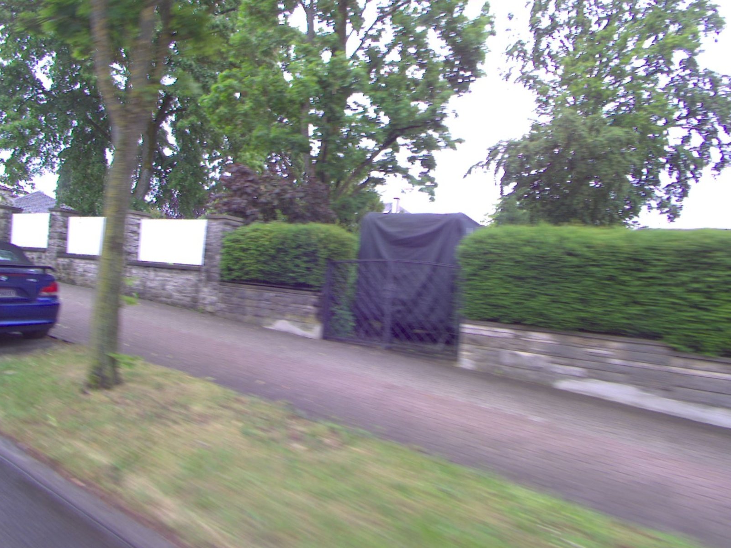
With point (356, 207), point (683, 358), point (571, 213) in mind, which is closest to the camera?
point (683, 358)

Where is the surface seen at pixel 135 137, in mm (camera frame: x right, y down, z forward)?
(-2267, -1294, 4561)

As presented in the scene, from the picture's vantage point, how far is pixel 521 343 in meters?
6.59

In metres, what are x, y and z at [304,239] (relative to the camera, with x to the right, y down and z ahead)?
(-1.21, -0.64, 8.92)

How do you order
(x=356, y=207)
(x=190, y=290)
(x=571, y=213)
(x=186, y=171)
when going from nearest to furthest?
(x=190, y=290) < (x=356, y=207) < (x=571, y=213) < (x=186, y=171)

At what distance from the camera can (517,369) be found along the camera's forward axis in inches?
260

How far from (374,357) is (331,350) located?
2.67 ft

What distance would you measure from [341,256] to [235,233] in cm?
280

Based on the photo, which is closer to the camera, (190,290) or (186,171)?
(190,290)

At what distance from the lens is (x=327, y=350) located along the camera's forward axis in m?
7.55

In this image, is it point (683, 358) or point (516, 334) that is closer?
point (683, 358)

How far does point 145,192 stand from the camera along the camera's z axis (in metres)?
23.6

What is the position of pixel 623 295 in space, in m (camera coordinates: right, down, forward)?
(3.38, 0.27, 5.82)

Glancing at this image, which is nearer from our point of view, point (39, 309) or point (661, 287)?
point (661, 287)

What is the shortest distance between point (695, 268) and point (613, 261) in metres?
0.93

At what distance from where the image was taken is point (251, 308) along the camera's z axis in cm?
953

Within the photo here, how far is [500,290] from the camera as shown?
6656mm

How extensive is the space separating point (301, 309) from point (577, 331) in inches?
195

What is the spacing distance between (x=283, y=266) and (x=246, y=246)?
1164mm

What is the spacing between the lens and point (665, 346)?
5588 millimetres

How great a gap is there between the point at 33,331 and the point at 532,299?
267 inches

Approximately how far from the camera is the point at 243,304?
31.7 ft

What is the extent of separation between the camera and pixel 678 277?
18.1ft
